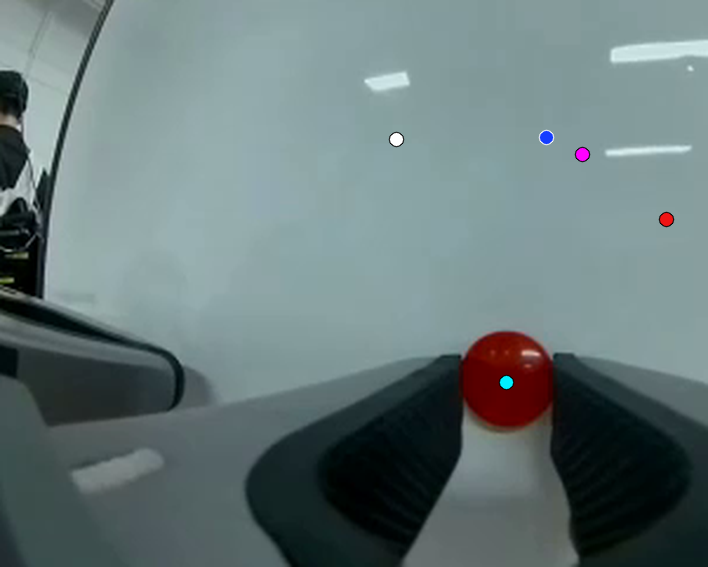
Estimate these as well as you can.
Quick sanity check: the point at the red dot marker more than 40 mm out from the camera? Yes
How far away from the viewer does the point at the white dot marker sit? 142 mm
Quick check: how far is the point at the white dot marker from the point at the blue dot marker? 63 mm
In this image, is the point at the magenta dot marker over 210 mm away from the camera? No
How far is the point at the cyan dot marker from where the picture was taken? 114 mm
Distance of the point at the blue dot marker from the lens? 108 mm
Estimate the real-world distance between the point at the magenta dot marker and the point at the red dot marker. 40 mm
